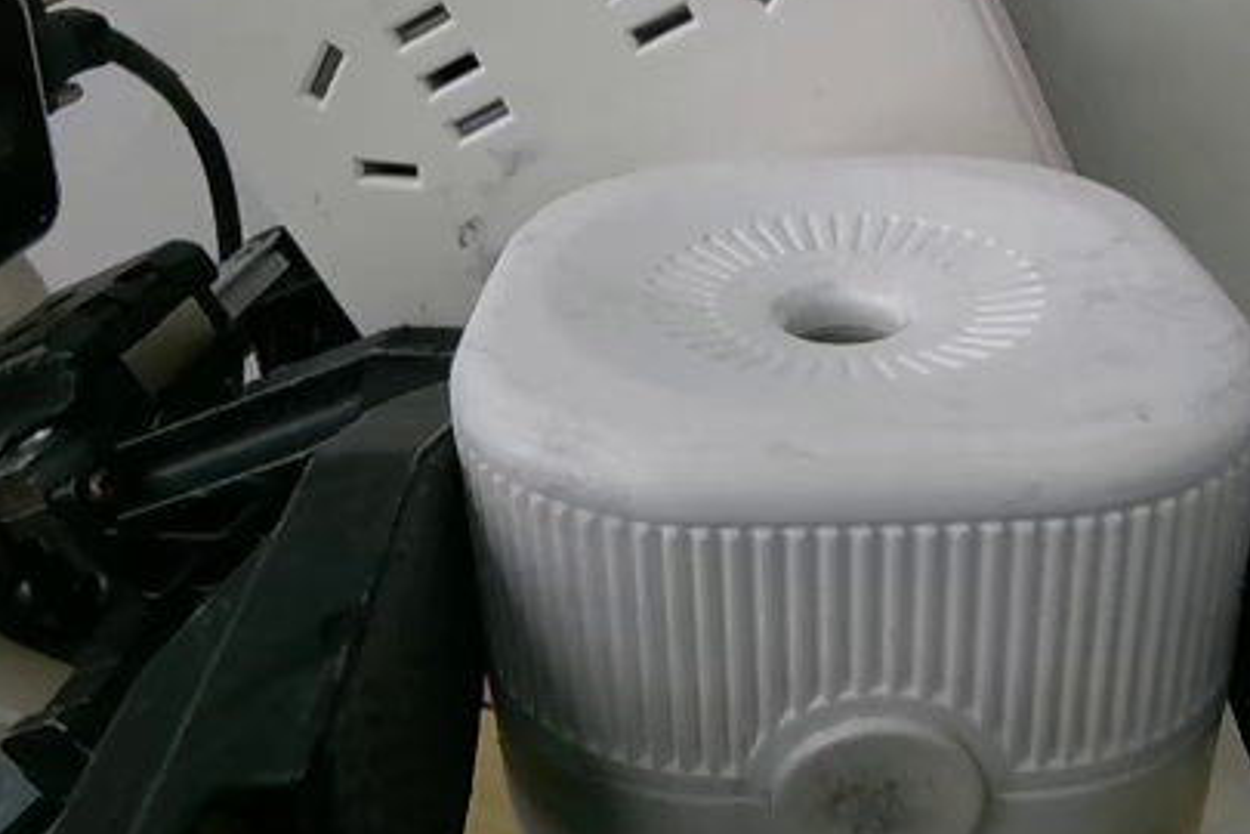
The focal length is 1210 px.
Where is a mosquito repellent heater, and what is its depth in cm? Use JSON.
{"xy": [856, 480], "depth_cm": 6.7}
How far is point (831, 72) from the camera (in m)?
0.143
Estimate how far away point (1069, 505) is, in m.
0.068
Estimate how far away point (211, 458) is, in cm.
16.6
